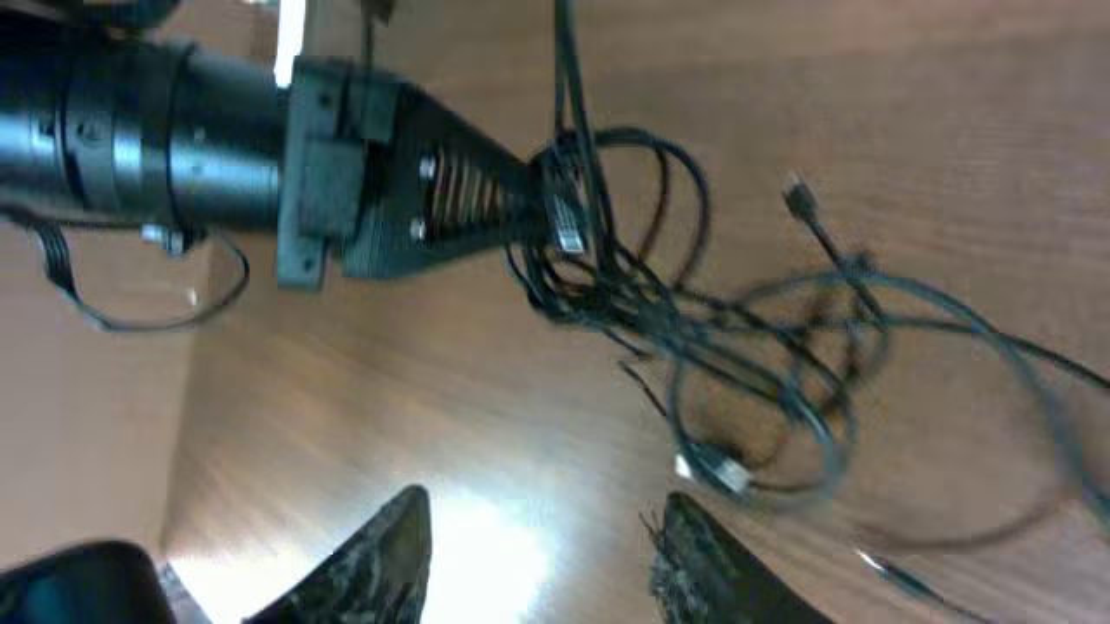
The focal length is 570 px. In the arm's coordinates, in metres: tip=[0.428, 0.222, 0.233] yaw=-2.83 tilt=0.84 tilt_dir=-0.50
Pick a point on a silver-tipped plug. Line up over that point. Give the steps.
Silver-tipped plug: pixel (720, 468)
Spot straight below the gripper: (844, 435)
Offset right in the image ~ -0.066 m
Offset up in the image ~ -0.021 m
Image right, in the arm's axes = (cos(yaw), sin(yaw)) = (cos(-2.83), sin(-2.83)) = (-0.952, -0.307)
Image up, in the arm's axes = (-sin(yaw), cos(yaw)) = (0.307, -0.952)
Move = offset right * image right + offset up * image up = -0.066 * (-0.952, -0.307) + (-0.021) * (0.307, -0.952) = (0.056, 0.040) m
Goal = tip + move = (0.428, 0.222) + (0.056, 0.040) = (0.484, 0.262) m
Length of the move = sqrt(0.056**2 + 0.040**2) = 0.069 m
Lined up to begin with (within 0.02 m)? 0.069 >= 0.02, so no
